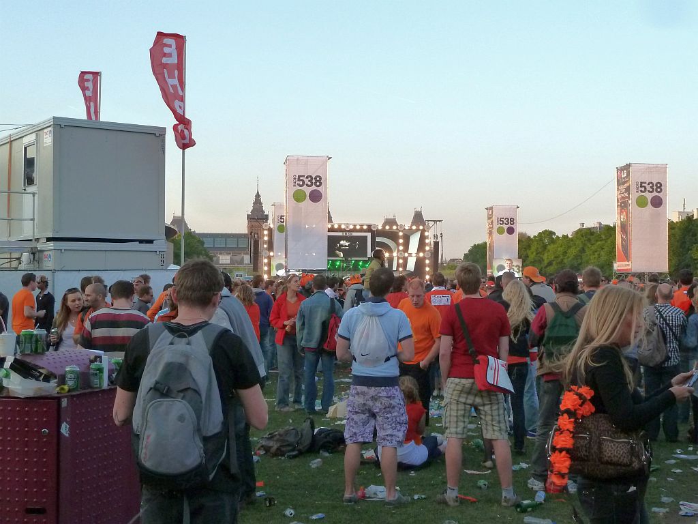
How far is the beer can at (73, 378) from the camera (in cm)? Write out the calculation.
Opposite edges: (72, 365), (72, 391)
Real size ≈ 12.4 cm
Size in pixels = 391 - 365 = 26 px
Focal length ≈ 970 px
Distance from the camera = focal length · real size / size in pixels = 970 · 12.4 / 26 = 462.6 cm
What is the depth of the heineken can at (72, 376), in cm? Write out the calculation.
Opposite edges: (72, 365), (72, 391)
Real size ≈ 12.5 cm
Size in pixels = 391 - 365 = 26 px
Distance from the camera = focal length · real size / size in pixels = 970 · 12.5 / 26 = 466.3 cm
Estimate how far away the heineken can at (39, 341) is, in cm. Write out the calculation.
Opposite edges: (40, 329), (38, 354)
Real size ≈ 11.9 cm
Size in pixels = √((40 - 38)² + (354 - 329)²) = 25 px
Distance from the camera = focal length · real size / size in pixels = 970 · 11.9 / 25 = 461.7 cm
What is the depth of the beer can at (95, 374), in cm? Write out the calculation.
Opposite edges: (96, 363), (96, 388)
Real size ≈ 12.5 cm
Size in pixels = 388 - 363 = 25 px
Distance from the camera = focal length · real size / size in pixels = 970 · 12.5 / 25 = 485.0 cm
